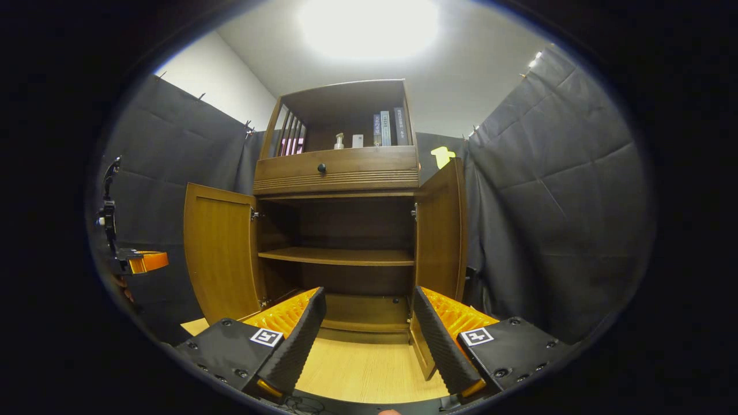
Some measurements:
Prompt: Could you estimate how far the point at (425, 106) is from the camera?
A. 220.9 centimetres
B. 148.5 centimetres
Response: B.

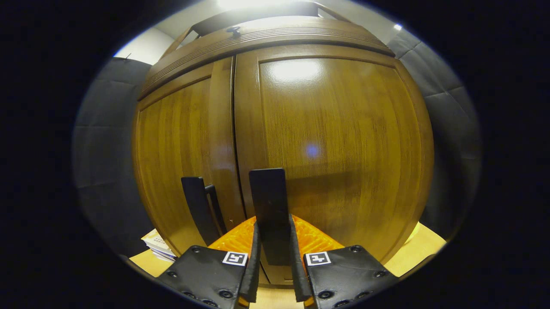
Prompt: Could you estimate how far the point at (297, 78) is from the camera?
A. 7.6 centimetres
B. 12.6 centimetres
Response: B.

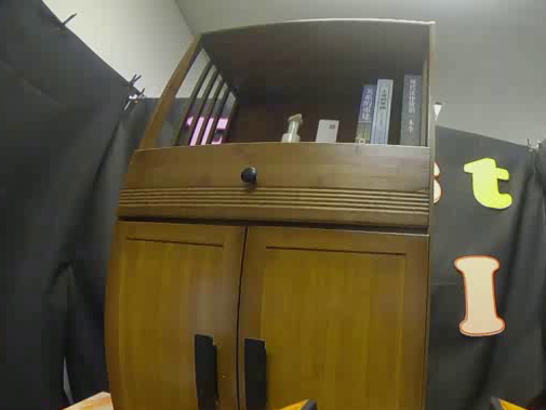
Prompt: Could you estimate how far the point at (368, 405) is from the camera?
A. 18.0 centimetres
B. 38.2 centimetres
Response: B.

